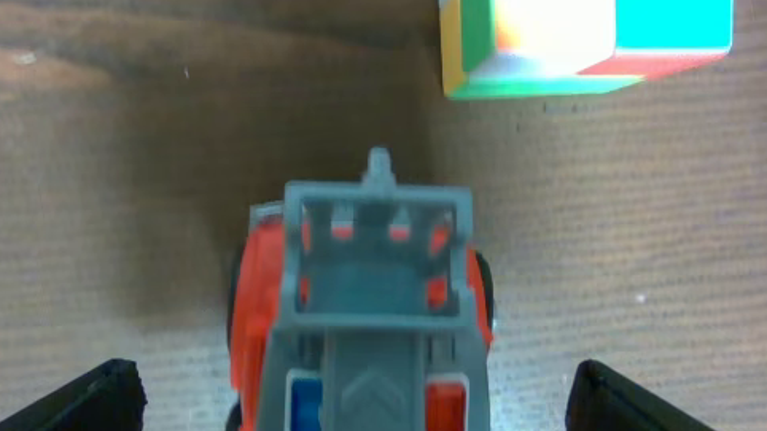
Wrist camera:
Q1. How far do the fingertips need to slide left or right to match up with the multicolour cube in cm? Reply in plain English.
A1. Close to 4.9 cm to the right.

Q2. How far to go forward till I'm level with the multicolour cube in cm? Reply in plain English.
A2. Around 3.9 cm forward.

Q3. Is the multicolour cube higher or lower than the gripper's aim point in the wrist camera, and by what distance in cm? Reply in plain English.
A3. Looks like 6.4 cm up.

